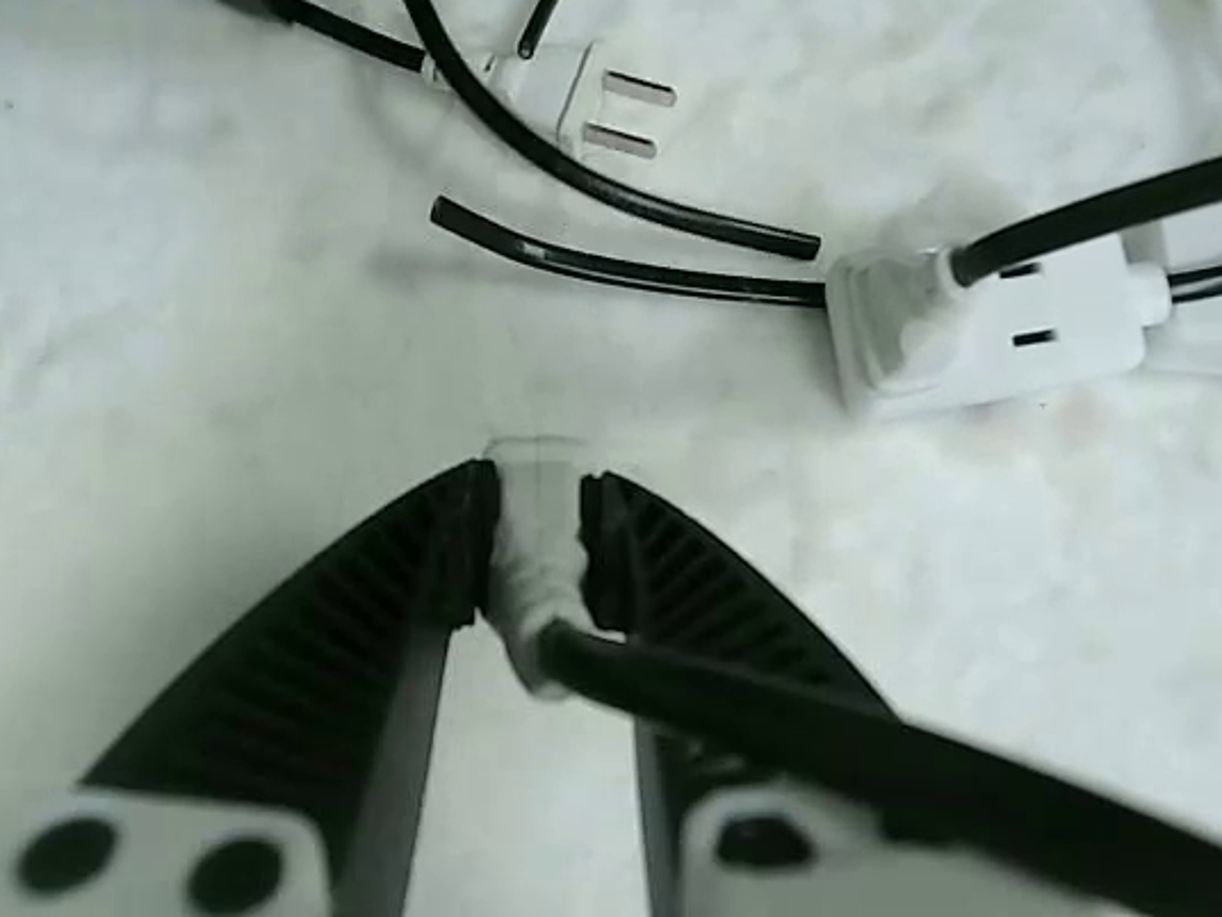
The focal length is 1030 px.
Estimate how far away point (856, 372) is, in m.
0.185
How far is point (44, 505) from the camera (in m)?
0.193
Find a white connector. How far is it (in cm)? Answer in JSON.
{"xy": [922, 345], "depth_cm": 16.4}
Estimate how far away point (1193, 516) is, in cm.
19.1
